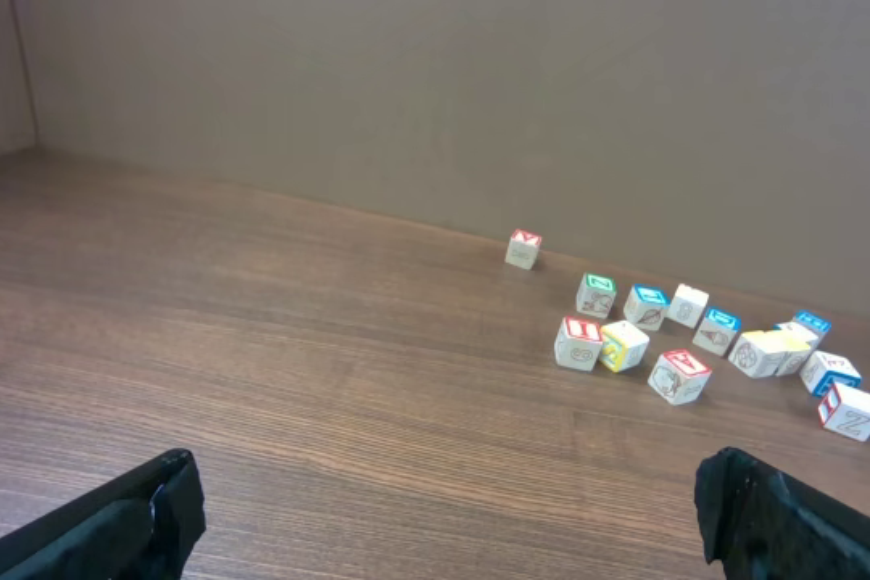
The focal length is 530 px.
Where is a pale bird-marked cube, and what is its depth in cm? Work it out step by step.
Pixel: (849, 408)
Edge pixels: (844, 433), (858, 391)
Size in pixels = √((858 - 844)² + (433 - 391)²) = 44 px
Real size ≈ 3.7 cm
Depth = focal length × real size / size in pixels = 530 × 3.7 / 44 = 44.6 cm
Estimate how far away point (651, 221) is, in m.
0.610
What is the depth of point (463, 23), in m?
0.527
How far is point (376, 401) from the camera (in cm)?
35.6
